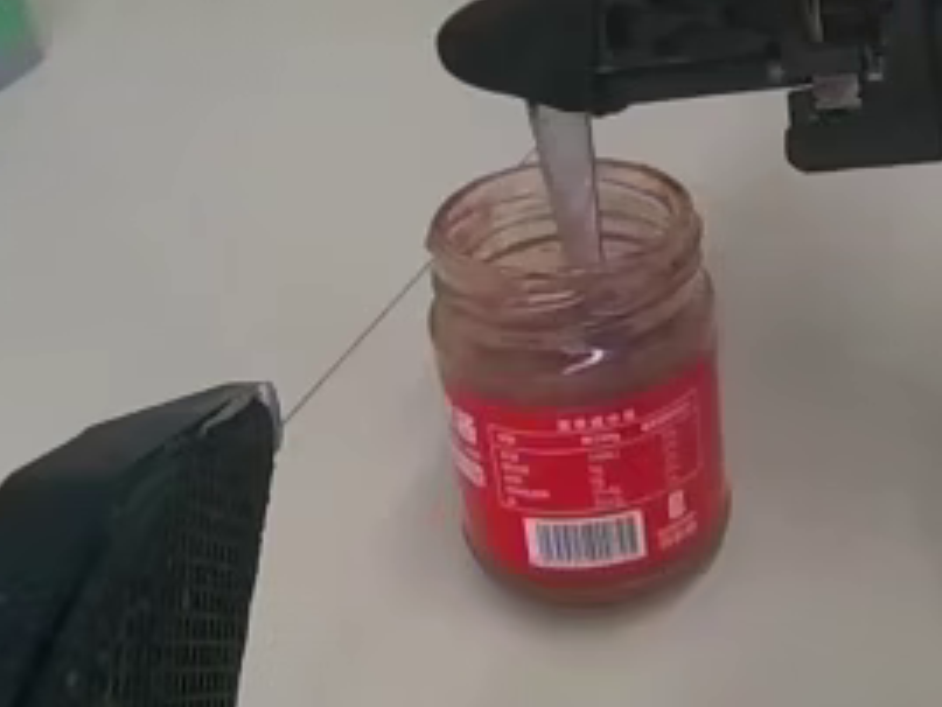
Looking at the picture, what's the actual width of the jam at column 576, row 379? Reply in plain English. The jam at column 576, row 379 is roughly 2.0 inches across.
Length of the jam at column 576, row 379 (longest side)? Reply in plain English. The physical length of the jam at column 576, row 379 comes to roughly 3.0 inches.
Could you estimate how far the spoon at column 562, row 173 is from the camera? Reply in plain English. In camera coordinates, the spoon at column 562, row 173 has a depth of 10.4 inches.
Estimate the camera's range to the jam at column 576, row 379. Reply in plain English. The image puts the jam at column 576, row 379 at a depth of 9.8 inches.
